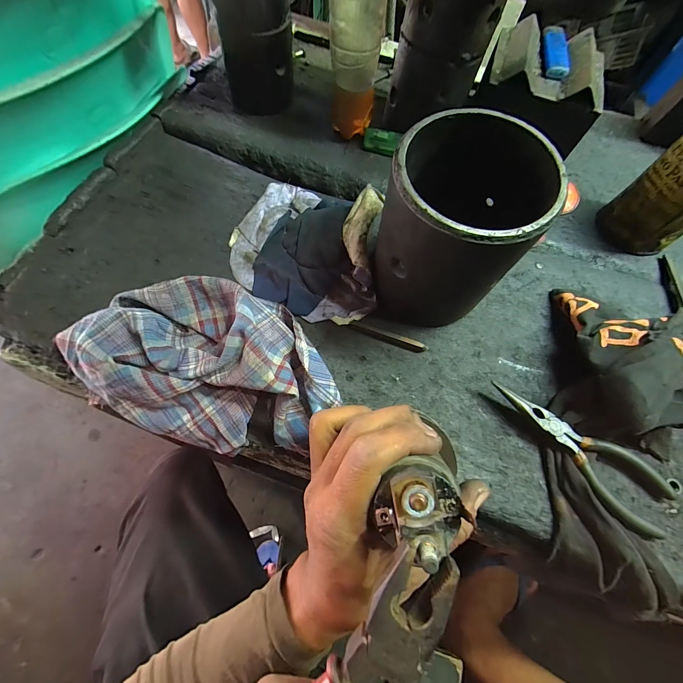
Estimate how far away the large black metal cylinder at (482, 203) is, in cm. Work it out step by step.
Edge pixels: (445, 109), (445, 326)
True size across the line of sight ≈ 17.7 cm
Size in the image = 326 − 109 = 217 px
Focal length ≈ 320 px
Depth = focal length × true size / size in the image = 320 × 17.7 / 217 = 26.1 cm
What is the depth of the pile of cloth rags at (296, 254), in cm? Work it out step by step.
Edge pixels: (229, 258), (368, 257)
True size across the line of sight ≈ 13.3 cm
Size in the image = √((368 − 229)² + (258 − 257)²) = 139 px
Depth = focal length × true size / size in the image = 320 × 13.3 / 139 = 30.6 cm
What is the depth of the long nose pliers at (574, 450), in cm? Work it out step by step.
Edge pixels: (491, 382), (677, 499)
True size across the line of sight ≈ 17.6 cm
Size in the image = √((677 − 491)² + (499 − 382)²) = 220 px
Depth = focal length × true size / size in the image = 320 × 17.6 / 220 = 25.6 cm
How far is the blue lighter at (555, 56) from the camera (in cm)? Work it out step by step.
Edge pixels: (553, 26), (557, 81)
True size across the line of sight ≈ 6.0 cm
Size in the image = √((557 − 553)² + (81 − 26)²) = 55 px
Depth = focal length × true size / size in the image = 320 × 6.0 / 55 = 34.9 cm
